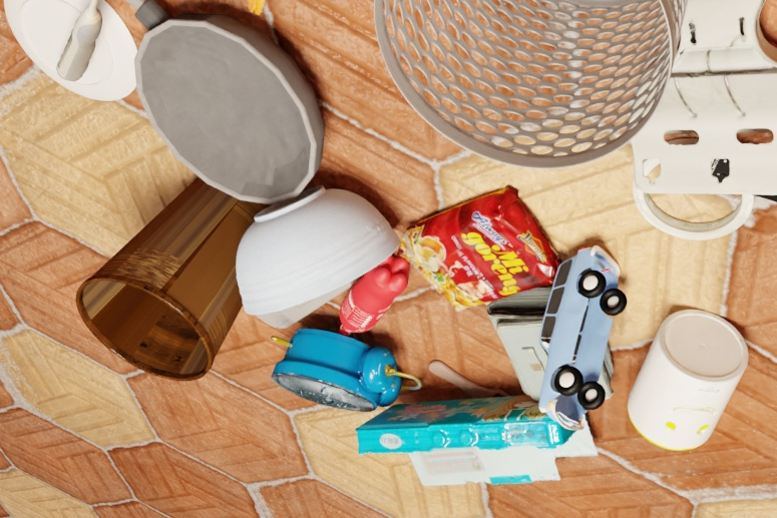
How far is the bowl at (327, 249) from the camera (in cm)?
81.6
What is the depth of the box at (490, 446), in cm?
97.7
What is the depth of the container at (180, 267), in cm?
86.7
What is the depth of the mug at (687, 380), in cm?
82.0
